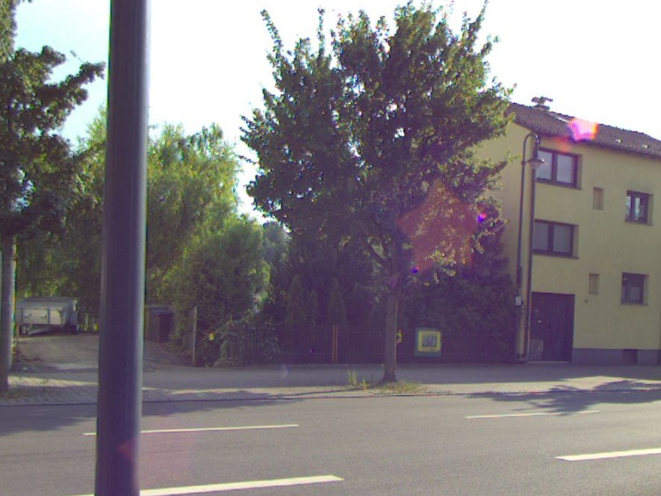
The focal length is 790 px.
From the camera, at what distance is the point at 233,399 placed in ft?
43.4

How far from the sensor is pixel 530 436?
982 centimetres

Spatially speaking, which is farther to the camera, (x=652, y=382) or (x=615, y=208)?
(x=615, y=208)

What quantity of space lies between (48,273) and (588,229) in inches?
810

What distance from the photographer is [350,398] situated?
13.9 metres

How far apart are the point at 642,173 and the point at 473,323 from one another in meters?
8.93

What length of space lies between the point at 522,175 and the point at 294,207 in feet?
34.0

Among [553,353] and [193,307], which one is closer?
[193,307]

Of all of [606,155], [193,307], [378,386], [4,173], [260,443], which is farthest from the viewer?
[606,155]

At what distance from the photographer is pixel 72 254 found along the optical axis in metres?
27.1

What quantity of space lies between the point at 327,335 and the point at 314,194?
488 centimetres

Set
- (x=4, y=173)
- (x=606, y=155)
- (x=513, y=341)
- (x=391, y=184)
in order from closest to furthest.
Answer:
(x=4, y=173) < (x=391, y=184) < (x=513, y=341) < (x=606, y=155)

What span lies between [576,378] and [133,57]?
19.2 metres

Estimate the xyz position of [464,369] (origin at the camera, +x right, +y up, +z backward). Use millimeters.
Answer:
(3510, -3088, -20610)

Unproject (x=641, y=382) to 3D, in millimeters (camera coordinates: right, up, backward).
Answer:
(7928, -3278, -19901)

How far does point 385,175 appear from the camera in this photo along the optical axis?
16.8m

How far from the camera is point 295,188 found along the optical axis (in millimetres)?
16520

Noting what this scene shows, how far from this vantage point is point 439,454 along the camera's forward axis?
8276 millimetres

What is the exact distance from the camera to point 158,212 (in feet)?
91.2

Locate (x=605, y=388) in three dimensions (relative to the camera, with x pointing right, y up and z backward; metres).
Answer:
(6.13, -3.02, -17.43)

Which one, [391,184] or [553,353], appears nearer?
[391,184]

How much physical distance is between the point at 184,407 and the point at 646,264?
20.9 metres

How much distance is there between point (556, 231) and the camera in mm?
26645
